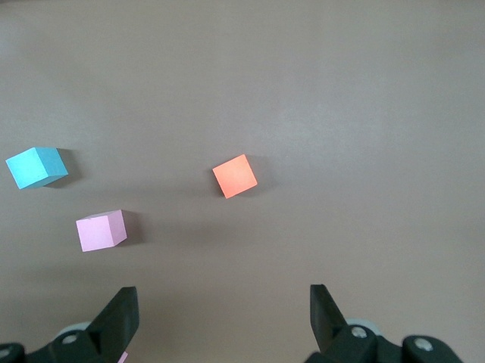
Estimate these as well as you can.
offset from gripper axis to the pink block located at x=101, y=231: Left: 245 mm / down: 71 mm.
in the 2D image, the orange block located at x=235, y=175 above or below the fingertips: Above.
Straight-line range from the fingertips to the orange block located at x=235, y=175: 363 mm.
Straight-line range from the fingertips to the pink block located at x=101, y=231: 445 mm.
